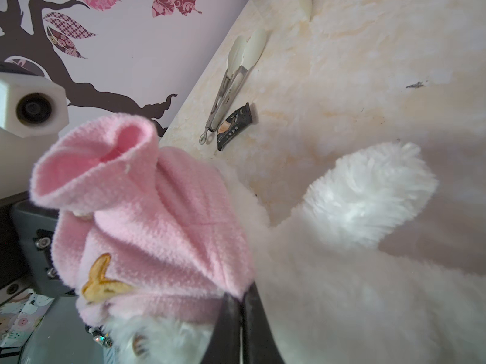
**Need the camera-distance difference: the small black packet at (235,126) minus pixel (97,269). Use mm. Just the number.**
262

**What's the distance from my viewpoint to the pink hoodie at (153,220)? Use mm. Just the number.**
82

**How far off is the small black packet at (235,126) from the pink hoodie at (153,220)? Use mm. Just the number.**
285

